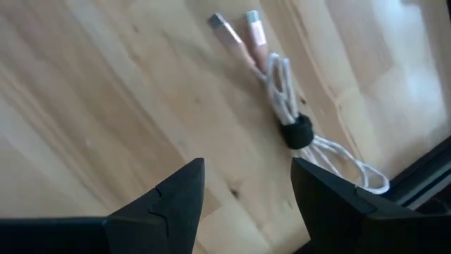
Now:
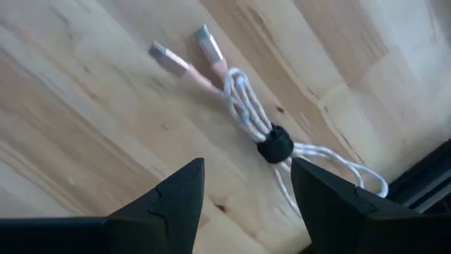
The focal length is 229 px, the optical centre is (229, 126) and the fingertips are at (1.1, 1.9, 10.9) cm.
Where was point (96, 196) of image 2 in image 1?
[109, 165]
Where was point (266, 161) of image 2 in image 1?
[287, 146]
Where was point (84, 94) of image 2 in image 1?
[127, 54]
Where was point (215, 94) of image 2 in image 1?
[256, 73]
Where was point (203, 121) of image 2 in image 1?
[235, 100]
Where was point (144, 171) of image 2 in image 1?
[168, 145]
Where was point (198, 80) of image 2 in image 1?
[245, 56]
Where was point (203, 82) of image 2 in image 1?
[248, 59]
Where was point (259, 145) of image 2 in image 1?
[283, 129]
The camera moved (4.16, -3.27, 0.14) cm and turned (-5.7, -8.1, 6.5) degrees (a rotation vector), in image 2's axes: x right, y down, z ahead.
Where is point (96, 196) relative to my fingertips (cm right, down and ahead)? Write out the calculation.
Same point in image 1: (109, 165)
Lens distortion: small
With the camera's turn undone = (109, 165) rotated by (5.7, 8.1, -6.5) degrees = (152, 151)
Parallax in x = 152 - 96 = 56 px
Pixels from centre = 152 - 229 = -77 px
Depth = (focal length * move right - pixels from centre * move ahead) / parallax = (229 * 4.16 - (-77) * 0.14) / 56 = (952.64 - (-10.78)) / 56 = 963.42 / 56 = 17.2 cm
Right of the camera ≈ -10.2 cm
Down from the camera ≈ 5.3 cm
From the fingertips = (right, down, depth) - fingertips = (-10.2, 5.3, 17.2) - (1.1, 1.9, 10.9) = (-11.3, 3.4, 6.3) cm
If I closed now, would that point be between the fingertips? no
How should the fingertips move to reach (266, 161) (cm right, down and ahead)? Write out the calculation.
Same point in image 1: (287, 146)
Lens distortion: small
With the camera's turn undone = (287, 146) rotated by (5.7, 8.1, -6.5) degrees = (323, 115)
Parallax in x = 323 - 266 = 57 px
Pixels from centre = 323 - 229 = 94 px
Depth = (focal length * move right - pixels from centre * move ahead) / parallax = (229 * 4.16 - 94 * 0.14) / 57 = (952.64 - 13.16) / 57 = 939.48 / 57 = 16.5 cm
Right of the camera = (x - centre x) * depth / focal length = (266 - 229) * 16.5 / 229 = 2.7 cm
Down from the camera = (y - centre y) * depth / focal length = (161 - 126) * 16.5 / 229 = 2.5 cm
From the fingertips = (right, down, depth) - fingertips = (2.7, 2.5, 16.5) - (1.1, 1.9, 10.9) = (1.6, 0.6, 5.6) cm
If I closed now, would that point be between the fingertips? no
